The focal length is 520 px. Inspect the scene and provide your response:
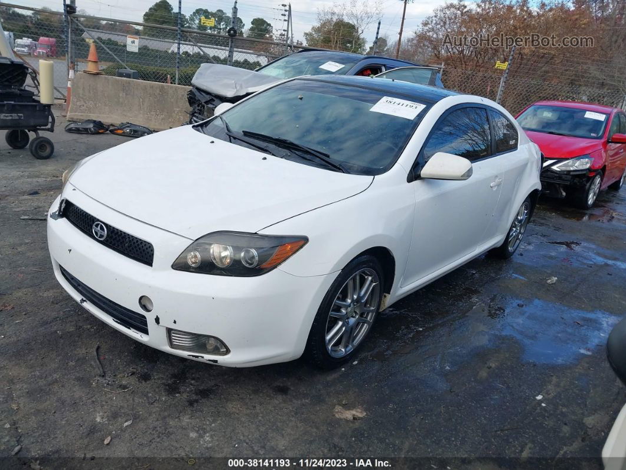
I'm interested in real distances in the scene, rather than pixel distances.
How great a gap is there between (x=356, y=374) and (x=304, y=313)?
0.71 metres

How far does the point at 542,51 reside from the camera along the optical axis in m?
18.9

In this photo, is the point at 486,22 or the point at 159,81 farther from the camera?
the point at 486,22

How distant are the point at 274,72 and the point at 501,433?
669cm

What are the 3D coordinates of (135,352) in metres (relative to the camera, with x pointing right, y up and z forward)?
(-1.04, -0.68, 3.05)

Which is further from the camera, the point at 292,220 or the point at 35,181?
the point at 35,181

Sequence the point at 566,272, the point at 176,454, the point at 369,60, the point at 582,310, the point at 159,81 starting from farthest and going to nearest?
the point at 159,81, the point at 369,60, the point at 566,272, the point at 582,310, the point at 176,454

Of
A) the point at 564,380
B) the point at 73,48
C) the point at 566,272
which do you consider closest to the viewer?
the point at 564,380

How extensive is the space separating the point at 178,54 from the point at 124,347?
37.2 feet

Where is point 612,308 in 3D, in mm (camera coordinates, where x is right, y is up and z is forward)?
(2626, -648, 4578)

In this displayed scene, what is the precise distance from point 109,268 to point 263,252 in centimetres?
78

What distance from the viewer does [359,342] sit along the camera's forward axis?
3.28 metres

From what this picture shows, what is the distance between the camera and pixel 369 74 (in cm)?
819

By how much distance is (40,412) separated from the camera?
98.3 inches

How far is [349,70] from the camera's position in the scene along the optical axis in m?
7.51

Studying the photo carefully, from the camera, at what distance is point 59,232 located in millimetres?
2951

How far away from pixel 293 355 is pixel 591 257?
4652 mm

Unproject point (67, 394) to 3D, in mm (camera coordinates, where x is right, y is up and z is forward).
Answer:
(-1244, -807, 2639)

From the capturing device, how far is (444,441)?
2.66 meters

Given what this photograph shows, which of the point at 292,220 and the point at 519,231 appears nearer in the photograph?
the point at 292,220

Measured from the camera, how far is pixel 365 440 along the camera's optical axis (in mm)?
2592

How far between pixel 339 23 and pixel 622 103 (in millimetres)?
14167

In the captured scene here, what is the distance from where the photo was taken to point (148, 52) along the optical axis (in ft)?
44.7
